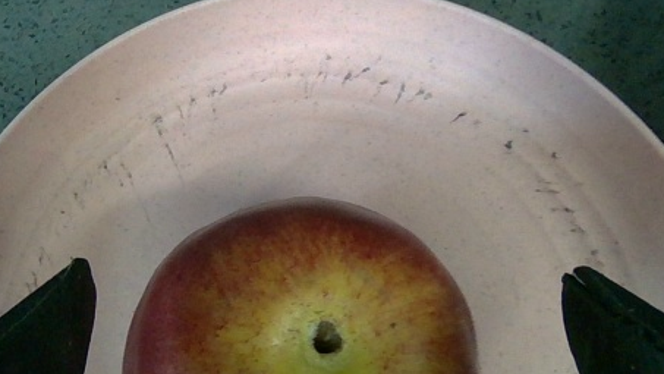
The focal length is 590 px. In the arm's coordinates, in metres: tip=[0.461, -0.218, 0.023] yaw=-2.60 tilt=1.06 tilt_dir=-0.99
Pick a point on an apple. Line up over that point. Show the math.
Apple: at (299, 358)
Spot straight below the gripper: (321, 293)
Error right in the image ≈ -0.004 m
Error up in the image ≈ -0.010 m
Image right, in the arm's axes = (cos(yaw), sin(yaw)) = (cos(-2.60), sin(-2.60)) = (-0.857, -0.516)
Image up, in the arm's axes = (-sin(yaw), cos(yaw)) = (0.516, -0.857)
Move = error right × image right + error up × image up = -0.004 × (-0.857, -0.516) + (-0.010) × (0.516, -0.857) = (-0.002, 0.011) m
Goal = tip + move = (0.461, -0.218) + (-0.002, 0.011) = (0.459, -0.207) m
Distance to move = √((-0.002)² + 0.011²) = 0.011 m
Already lined up (within 0.02 m)? 0.011 < 0.02, so yes
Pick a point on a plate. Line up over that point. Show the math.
Plate: at (405, 104)
Spot straight below the gripper: (321, 293)
Error right in the image ≈ 0.034 m
Error up in the image ≈ 0.087 m
Image right, in the arm's axes = (cos(yaw), sin(yaw)) = (cos(-2.60), sin(-2.60)) = (-0.857, -0.516)
Image up, in the arm's axes = (-sin(yaw), cos(yaw)) = (0.516, -0.857)
Move = error right × image right + error up × image up = 0.034 × (-0.857, -0.516) + 0.087 × (0.516, -0.857) = (0.016, -0.092) m
Goal = tip + move = (0.461, -0.218) + (0.016, -0.092) = (0.477, -0.310) m
Distance to move = √(0.016² + (-0.092)²) = 0.093 m
Already lined up (within 0.02 m)? 0.093 ≥ 0.02, so no
